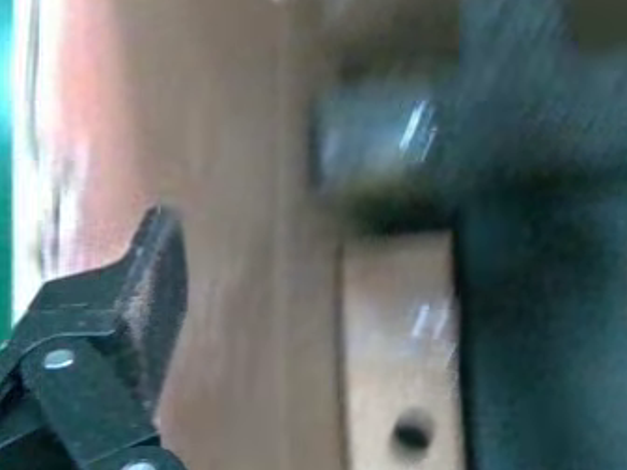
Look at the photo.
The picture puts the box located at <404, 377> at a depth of 34 centimetres.
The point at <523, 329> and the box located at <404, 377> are 5 centimetres apart.
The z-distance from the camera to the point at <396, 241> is 35 centimetres.
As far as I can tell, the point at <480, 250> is 34 centimetres from the camera.
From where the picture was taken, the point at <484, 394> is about 34 centimetres away.
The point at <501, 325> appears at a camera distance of 34 centimetres.
